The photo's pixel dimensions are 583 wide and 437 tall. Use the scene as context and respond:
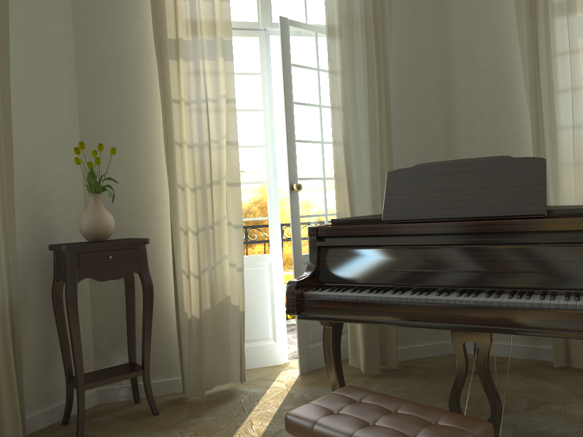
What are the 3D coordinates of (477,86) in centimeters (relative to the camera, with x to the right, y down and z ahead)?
(147, -105, 399)

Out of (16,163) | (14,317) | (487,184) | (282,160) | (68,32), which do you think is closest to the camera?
(487,184)

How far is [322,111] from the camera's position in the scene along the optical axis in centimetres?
404

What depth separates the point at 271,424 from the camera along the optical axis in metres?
2.95

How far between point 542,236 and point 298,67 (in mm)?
2400

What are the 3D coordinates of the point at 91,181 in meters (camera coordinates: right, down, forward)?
(-1.22, -0.22, 3.07)

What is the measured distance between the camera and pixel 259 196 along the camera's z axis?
13.3 ft

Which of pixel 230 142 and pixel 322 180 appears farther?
pixel 322 180

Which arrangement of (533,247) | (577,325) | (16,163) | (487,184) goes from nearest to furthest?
(577,325) → (533,247) → (487,184) → (16,163)

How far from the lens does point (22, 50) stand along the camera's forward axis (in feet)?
10.1

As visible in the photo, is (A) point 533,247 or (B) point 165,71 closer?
(A) point 533,247

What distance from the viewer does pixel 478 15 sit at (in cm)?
396

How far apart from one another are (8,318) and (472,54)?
12.2 ft

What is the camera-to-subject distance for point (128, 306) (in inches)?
132

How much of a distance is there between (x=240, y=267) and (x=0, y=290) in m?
1.44

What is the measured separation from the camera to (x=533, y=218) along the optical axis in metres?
2.12

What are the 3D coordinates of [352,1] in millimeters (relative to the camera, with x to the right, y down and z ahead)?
(443, -1583, 3689)

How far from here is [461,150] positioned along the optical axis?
407 cm

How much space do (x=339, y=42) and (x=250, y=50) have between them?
78 cm

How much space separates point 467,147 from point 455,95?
1.41 feet

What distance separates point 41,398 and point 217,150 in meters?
1.92

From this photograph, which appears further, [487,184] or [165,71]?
[165,71]

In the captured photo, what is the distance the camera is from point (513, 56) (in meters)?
3.85
